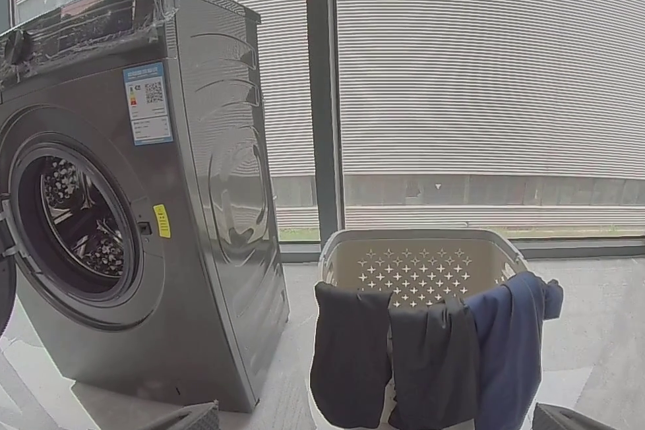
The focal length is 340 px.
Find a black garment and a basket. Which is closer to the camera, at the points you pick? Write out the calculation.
Black garment: at (350, 374), depth ≈ 53.3 cm
Basket: at (421, 265), depth ≈ 77.8 cm
Compare the depths: 53.3 < 77.8
Answer: black garment
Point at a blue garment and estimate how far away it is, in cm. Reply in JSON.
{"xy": [508, 314], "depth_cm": 50.2}
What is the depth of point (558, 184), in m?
1.27
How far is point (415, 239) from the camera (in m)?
0.76
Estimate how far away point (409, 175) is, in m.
1.27
